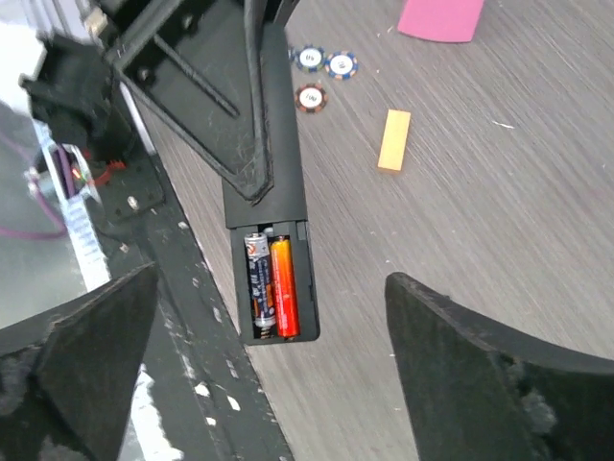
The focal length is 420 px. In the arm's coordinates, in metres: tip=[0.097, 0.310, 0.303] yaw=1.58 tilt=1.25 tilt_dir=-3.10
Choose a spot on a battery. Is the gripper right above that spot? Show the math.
Battery: pixel (279, 249)
Spot straight below the gripper: (280, 301)
Error right in the picture ≈ 0.000 m
Error up in the picture ≈ 0.022 m
Picture right, in the arm's axes = (cos(yaw), sin(yaw)) = (cos(1.58), sin(1.58)) = (-0.009, 1.000)
Picture up, in the arm's axes = (-sin(yaw), cos(yaw)) = (-1.000, -0.009)
Move = error right × picture right + error up × picture up = 0.000 × (-0.009, 1.000) + 0.022 × (-1.000, -0.009) = (-0.022, 0.000) m
New position = tip + move = (0.097, 0.310) + (-0.022, 0.000) = (0.075, 0.310) m
Distance to move = √((-0.022)² + 0.000²) = 0.022 m
Lined up (within 0.02 m)? 0.022 ≥ 0.02, so no
